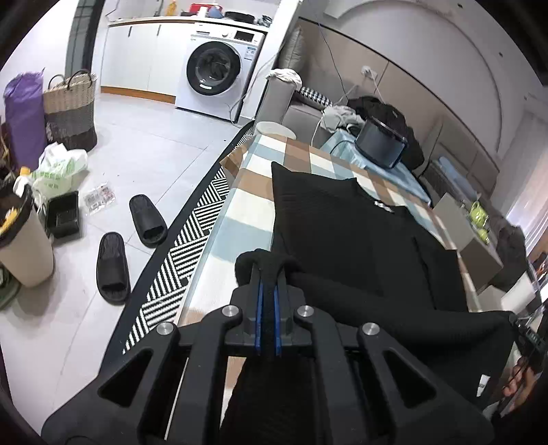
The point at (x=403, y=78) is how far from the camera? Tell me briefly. The point at (x=403, y=78) sits about 2.11 m away.
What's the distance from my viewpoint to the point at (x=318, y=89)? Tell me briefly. I'd say 2.32 m.
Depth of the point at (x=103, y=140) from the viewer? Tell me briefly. Roughly 1.27 m from the viewpoint.
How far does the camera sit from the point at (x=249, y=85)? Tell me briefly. That's 1.90 m.
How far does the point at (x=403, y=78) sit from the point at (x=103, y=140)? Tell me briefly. I get 3.74 m.
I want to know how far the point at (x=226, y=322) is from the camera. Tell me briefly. Depth: 0.08 m.
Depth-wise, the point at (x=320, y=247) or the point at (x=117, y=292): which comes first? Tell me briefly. Looks like the point at (x=320, y=247).
